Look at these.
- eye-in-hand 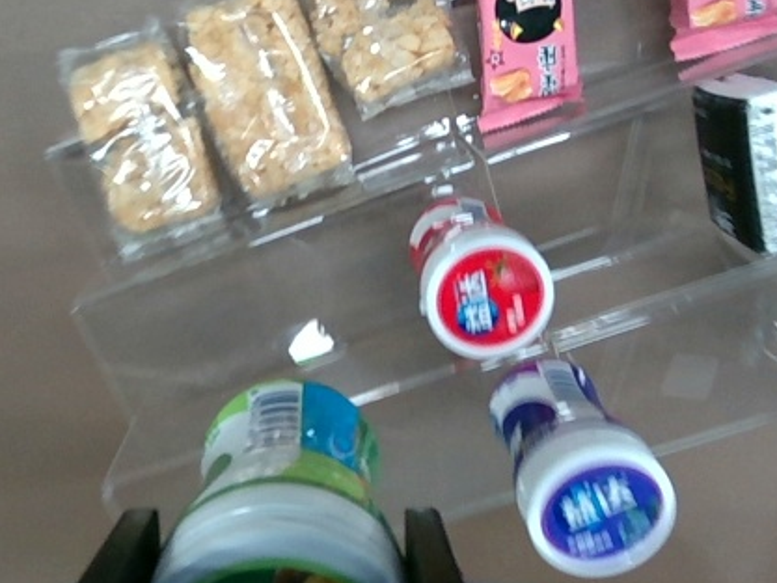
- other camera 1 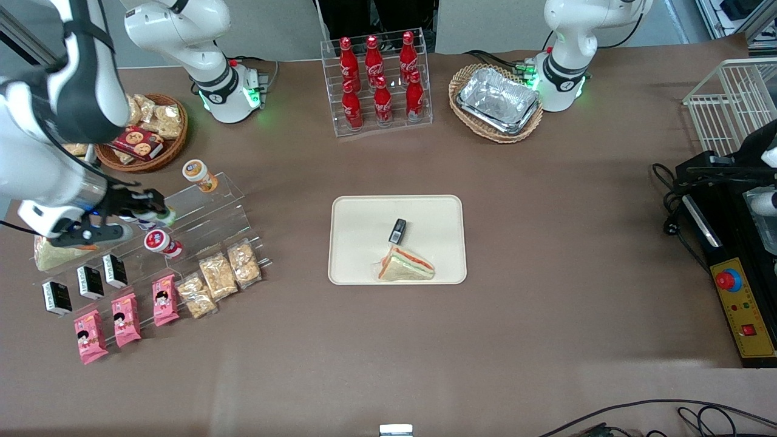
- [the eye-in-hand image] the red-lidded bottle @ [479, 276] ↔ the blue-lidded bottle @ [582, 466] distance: 86 mm
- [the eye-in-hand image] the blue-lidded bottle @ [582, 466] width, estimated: 50 mm
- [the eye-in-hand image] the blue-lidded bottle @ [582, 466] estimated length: 95 mm
